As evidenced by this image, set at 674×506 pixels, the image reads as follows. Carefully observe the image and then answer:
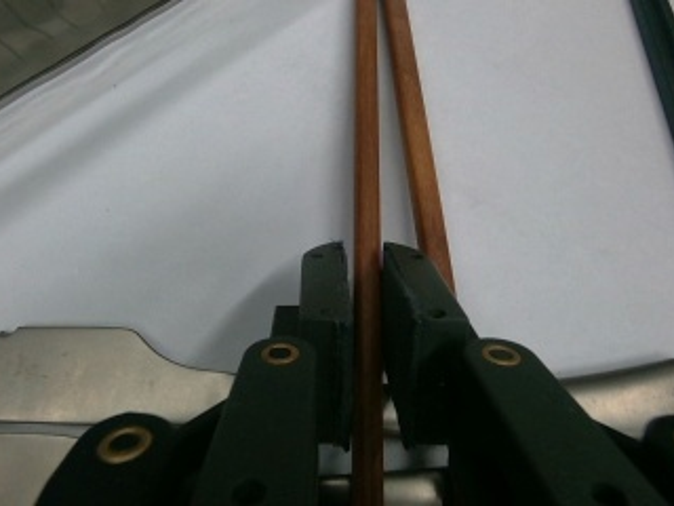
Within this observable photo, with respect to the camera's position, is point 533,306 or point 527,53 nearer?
point 533,306

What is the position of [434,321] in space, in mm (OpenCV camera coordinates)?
(15, 11, 73)

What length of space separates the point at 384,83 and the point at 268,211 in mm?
61

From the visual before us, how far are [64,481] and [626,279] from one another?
0.14 meters

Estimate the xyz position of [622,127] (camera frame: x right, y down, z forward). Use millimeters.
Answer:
(95, -42, 155)

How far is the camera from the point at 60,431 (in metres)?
0.09

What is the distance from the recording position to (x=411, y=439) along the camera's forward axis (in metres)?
0.08

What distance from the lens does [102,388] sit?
0.316 ft

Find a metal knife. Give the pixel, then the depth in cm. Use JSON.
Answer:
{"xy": [13, 365], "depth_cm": 9.6}

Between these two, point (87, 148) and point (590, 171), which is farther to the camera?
point (590, 171)

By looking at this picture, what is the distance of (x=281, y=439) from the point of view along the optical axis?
0.174ft

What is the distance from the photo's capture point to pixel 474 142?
0.471ft

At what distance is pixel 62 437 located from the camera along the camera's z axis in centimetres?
9.0

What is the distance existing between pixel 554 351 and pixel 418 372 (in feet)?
0.20

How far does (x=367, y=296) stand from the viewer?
0.304 ft

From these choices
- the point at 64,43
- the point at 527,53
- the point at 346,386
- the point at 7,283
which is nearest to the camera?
the point at 346,386

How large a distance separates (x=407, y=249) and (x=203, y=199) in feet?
0.19

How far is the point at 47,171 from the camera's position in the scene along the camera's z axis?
120mm
